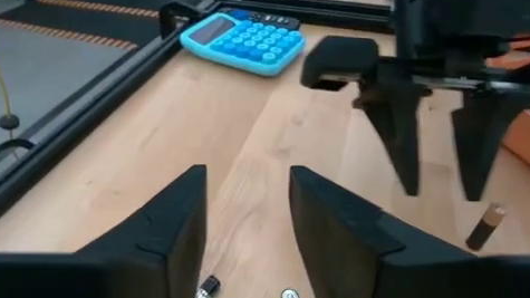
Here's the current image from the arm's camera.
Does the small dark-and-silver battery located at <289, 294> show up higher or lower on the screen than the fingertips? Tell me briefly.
In the picture, the small dark-and-silver battery located at <289, 294> appears lower than the fingertips.
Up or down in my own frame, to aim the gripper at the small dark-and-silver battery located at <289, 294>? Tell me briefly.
The gripper should go down.
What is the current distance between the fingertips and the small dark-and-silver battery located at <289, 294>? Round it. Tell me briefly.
12 centimeters from the fingertips.
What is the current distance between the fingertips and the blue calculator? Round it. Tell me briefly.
40 centimeters from the fingertips.
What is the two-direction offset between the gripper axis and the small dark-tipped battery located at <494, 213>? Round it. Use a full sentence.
It's 17 centimeters right and 9 centimeters down in the gripper's frame.
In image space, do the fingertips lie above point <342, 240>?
Yes.
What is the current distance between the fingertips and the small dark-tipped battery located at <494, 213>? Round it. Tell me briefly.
22 centimeters from the fingertips.
